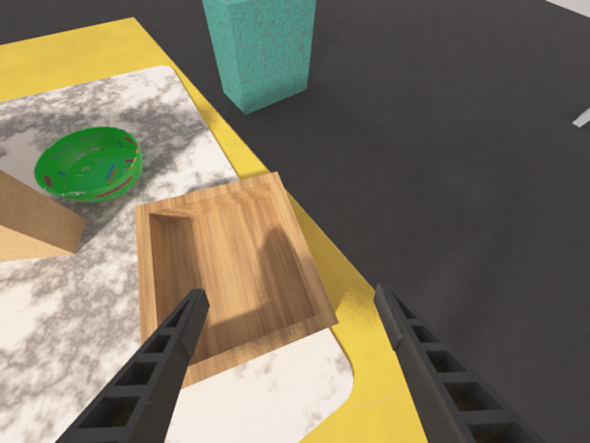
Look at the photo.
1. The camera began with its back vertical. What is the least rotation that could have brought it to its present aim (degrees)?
62
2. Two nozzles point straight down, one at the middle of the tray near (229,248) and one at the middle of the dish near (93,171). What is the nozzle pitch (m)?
0.159
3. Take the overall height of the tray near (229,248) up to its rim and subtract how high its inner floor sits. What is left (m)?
0.020
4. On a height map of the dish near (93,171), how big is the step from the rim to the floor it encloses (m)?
0.018
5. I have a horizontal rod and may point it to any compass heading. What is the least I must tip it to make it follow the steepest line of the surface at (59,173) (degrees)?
65
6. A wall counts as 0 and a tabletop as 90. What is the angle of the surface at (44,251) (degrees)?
0
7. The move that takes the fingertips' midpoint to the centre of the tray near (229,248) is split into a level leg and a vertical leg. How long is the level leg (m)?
0.050
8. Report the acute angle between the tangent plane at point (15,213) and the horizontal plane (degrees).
90
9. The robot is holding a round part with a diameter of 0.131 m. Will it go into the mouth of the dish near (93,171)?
no
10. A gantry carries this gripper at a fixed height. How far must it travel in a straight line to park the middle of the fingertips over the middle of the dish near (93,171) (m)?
0.208
